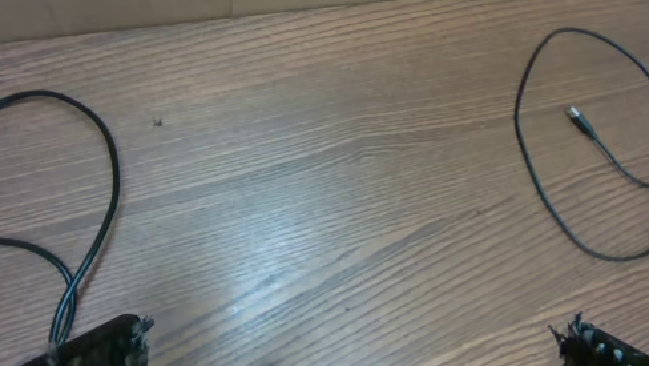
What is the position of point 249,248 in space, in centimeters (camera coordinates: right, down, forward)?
(-6.5, 5.7, 38.4)

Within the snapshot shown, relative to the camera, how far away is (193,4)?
417mm

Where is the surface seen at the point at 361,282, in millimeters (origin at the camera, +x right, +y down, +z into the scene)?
(34, 92, 395)

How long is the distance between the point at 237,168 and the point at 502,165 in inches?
11.17

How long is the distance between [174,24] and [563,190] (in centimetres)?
45.1

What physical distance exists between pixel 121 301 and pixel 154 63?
0.699 ft

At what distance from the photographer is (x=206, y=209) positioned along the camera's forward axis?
386 mm

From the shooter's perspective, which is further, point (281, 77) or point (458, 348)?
point (281, 77)

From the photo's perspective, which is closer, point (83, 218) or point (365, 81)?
point (83, 218)

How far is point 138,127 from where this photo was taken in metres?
0.394

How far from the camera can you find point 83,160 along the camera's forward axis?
0.376 metres

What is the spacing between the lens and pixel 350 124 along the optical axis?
44.0 cm

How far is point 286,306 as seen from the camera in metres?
0.376

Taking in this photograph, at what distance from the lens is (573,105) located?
20.29 inches

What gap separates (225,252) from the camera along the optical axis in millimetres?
378

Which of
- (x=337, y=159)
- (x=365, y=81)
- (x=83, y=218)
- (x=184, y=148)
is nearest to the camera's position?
(x=83, y=218)

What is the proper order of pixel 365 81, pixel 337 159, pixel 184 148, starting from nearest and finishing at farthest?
pixel 184 148 < pixel 337 159 < pixel 365 81

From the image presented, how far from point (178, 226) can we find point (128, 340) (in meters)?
0.297

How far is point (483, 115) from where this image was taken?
480 millimetres

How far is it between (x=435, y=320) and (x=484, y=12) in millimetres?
378

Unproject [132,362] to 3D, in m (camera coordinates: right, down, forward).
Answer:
(-0.040, 0.038, 0.093)

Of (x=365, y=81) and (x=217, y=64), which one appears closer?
(x=217, y=64)

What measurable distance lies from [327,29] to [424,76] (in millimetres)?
118
